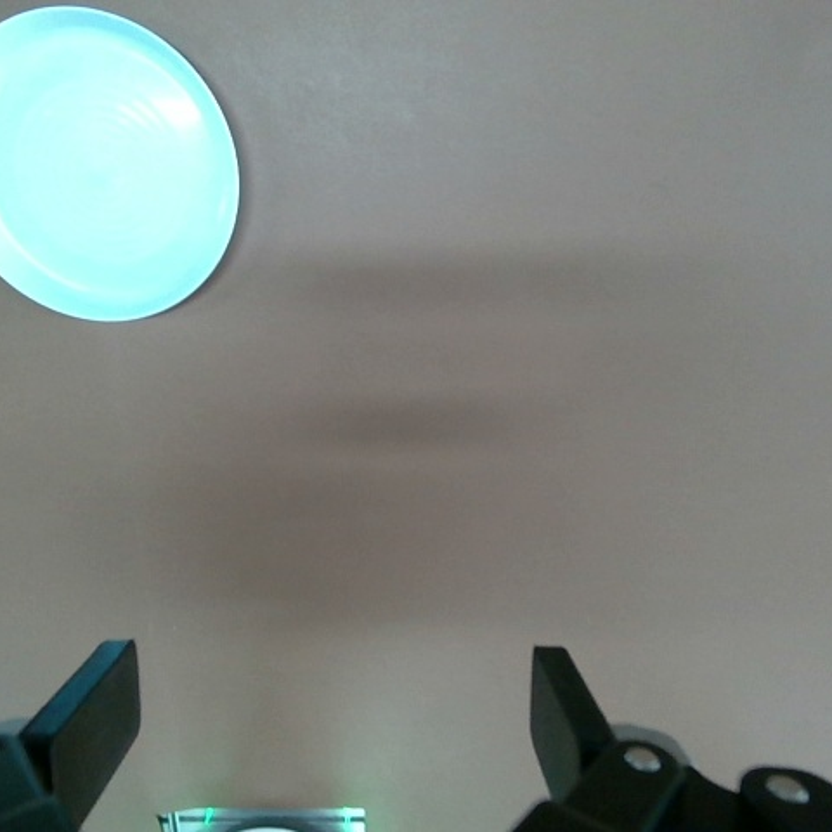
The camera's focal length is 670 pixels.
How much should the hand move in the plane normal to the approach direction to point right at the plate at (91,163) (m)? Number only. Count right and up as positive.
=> (-0.176, 0.192)
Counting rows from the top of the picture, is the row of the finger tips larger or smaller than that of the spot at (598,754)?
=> smaller
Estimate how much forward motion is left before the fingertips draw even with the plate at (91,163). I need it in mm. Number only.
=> 290
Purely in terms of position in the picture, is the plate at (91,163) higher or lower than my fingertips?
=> higher
